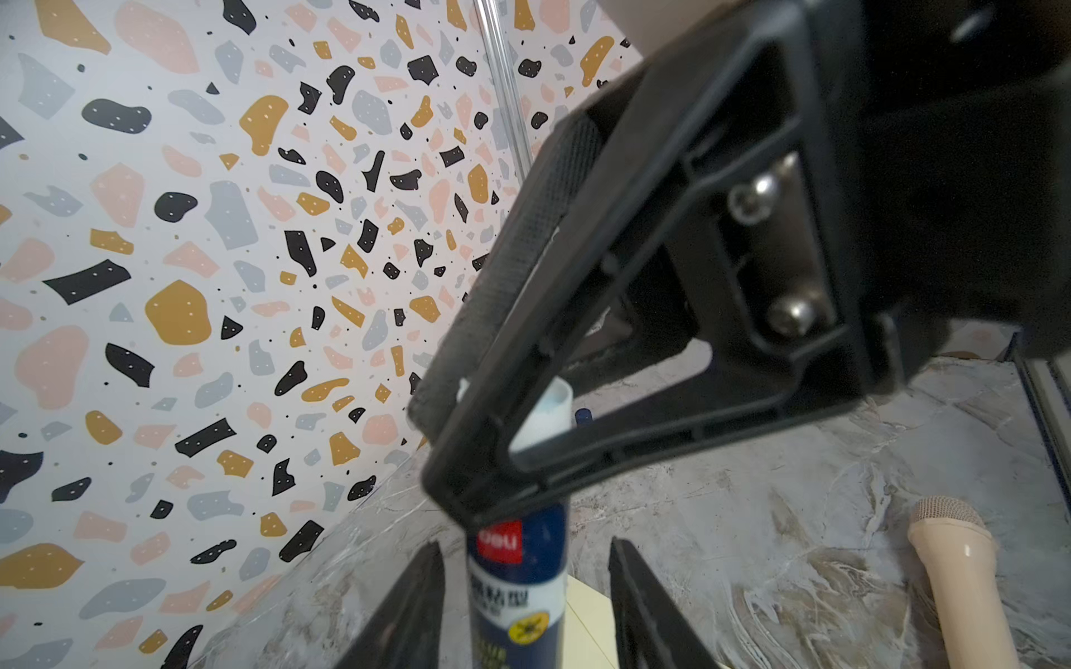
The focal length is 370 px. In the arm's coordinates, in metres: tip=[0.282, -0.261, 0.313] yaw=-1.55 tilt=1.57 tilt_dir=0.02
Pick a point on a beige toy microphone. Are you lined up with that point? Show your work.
Beige toy microphone: at (950, 537)
Spot straight below the gripper: below the image
Offset right in the image ≈ 0.281 m
Offset up in the image ≈ 0.139 m
Image right, in the arm's axes = (cos(yaw), sin(yaw)) = (cos(-1.55), sin(-1.55)) = (0.021, -1.000)
Image up, in the arm's axes = (-sin(yaw), cos(yaw)) = (1.000, 0.021)
Move = offset right × image right + offset up × image up = 0.281 × (0.021, -1.000) + 0.139 × (1.000, 0.021) = (0.145, -0.278) m
New position = tip + move = (0.282, -0.261) + (0.145, -0.278) = (0.427, -0.539) m
Length of the move = √(0.145² + (-0.278)²) = 0.314 m
Lined up (within 0.02 m)? 0.314 ≥ 0.02, so no
